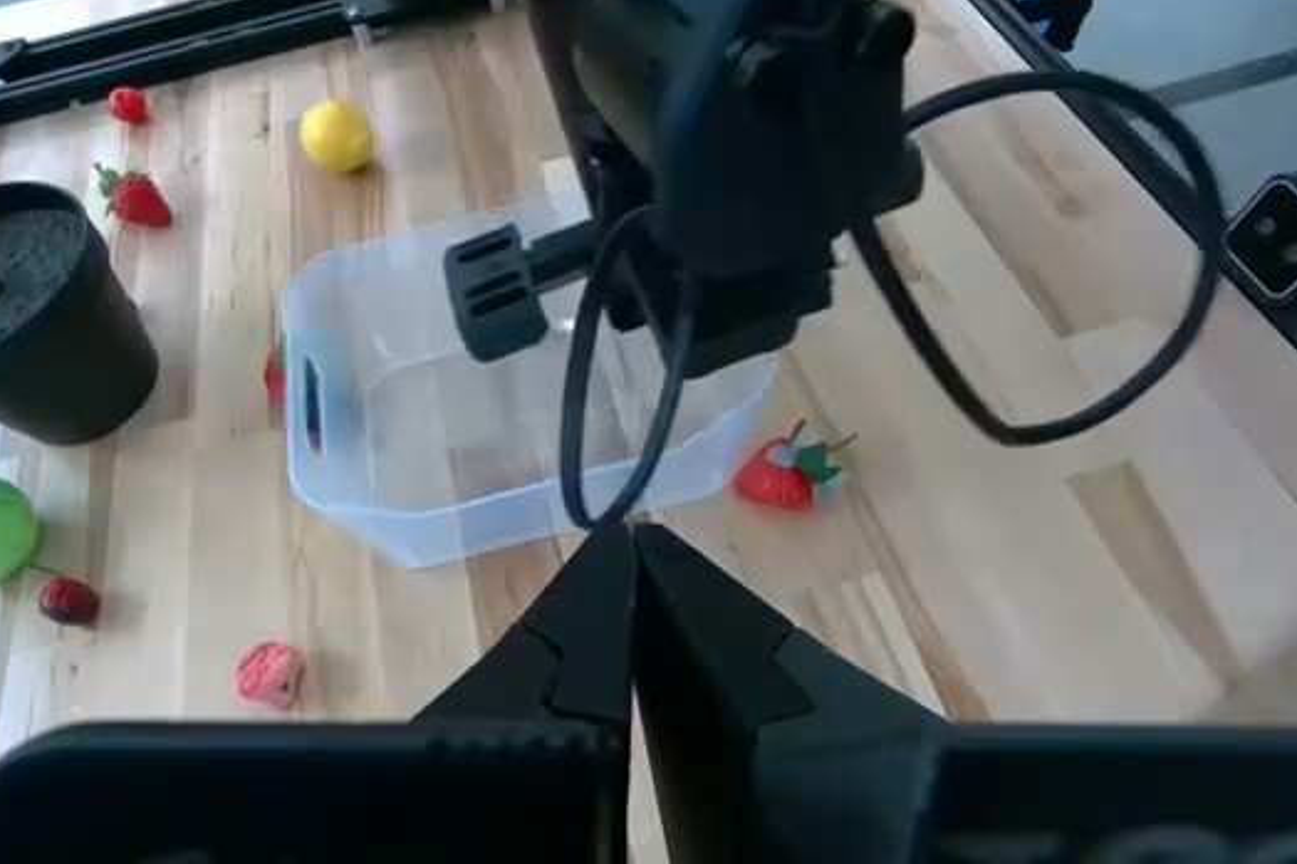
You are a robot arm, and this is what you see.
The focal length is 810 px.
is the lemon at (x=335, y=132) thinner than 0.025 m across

Nope

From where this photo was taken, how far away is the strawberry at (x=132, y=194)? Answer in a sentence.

The image puts the strawberry at (x=132, y=194) at a depth of 0.501 m.

